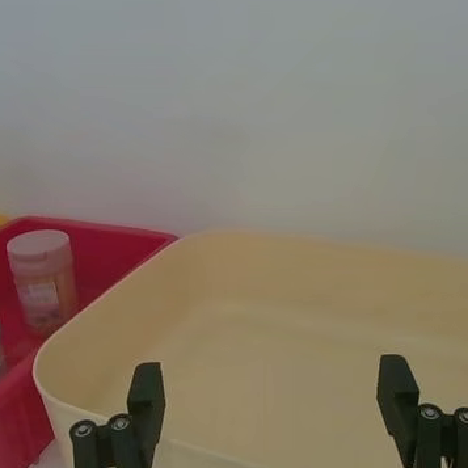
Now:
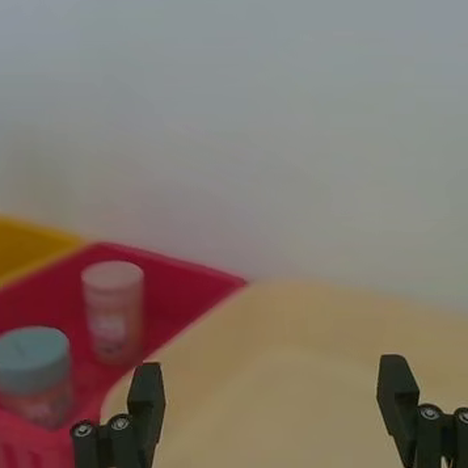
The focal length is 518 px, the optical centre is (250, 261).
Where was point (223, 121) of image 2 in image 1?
[135, 76]
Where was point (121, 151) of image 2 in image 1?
[34, 119]
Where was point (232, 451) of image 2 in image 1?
[176, 398]
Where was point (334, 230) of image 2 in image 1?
[257, 176]
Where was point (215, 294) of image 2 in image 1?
[146, 251]
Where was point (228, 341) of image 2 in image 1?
[163, 295]
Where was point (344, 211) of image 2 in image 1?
[264, 156]
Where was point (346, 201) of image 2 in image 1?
[265, 145]
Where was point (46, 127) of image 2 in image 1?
out of view
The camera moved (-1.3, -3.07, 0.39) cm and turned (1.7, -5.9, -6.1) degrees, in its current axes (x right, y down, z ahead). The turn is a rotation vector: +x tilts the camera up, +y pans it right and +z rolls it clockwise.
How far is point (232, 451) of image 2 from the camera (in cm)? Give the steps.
Match in image 1: (176, 398)
Lens distortion: small
With the camera's turn undone = (176, 398) rotated by (-1.7, 5.9, 6.1) degrees = (214, 407)
Shift in y = 407 − 451 = -44 px
Pixels from centre = 407 − 261 = 146 px
Depth = (focal length × move down − pixels from centre × move ahead) ÷ shift = (518 × (-3.07) − 146 × 0.39) ÷ (-44) = (-1590.26 − 56.94) ÷ (-44) = -1647.2 ÷ (-44) = 37.4 cm
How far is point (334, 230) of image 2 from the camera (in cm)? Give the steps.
Match in image 1: (257, 176)
Lens distortion: small
With the camera's turn undone = (257, 176) rotated by (-1.7, 5.9, 6.1) degrees = (319, 195)
Shift in y = 195 − 230 = -35 px
Pixels from centre = 195 − 261 = -66 px
Depth = (focal length × move down − pixels from centre × move ahead) ÷ shift = (518 × (-3.07) − (-66) × 0.39) ÷ (-35) = (-1590.26 − (-25.74)) ÷ (-35) = -1564.52 ÷ (-35) = 44.7 cm
